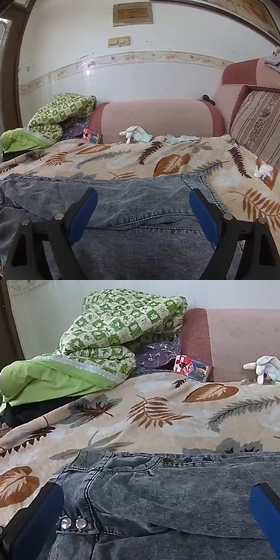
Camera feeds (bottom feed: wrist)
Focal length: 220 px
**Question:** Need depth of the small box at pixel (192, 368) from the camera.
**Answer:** ~67.1 cm

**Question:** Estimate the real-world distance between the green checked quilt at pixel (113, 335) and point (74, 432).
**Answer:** ~32.3 cm

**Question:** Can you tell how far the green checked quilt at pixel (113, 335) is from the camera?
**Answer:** ~63.9 cm

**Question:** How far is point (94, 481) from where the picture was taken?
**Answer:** ~28.2 cm

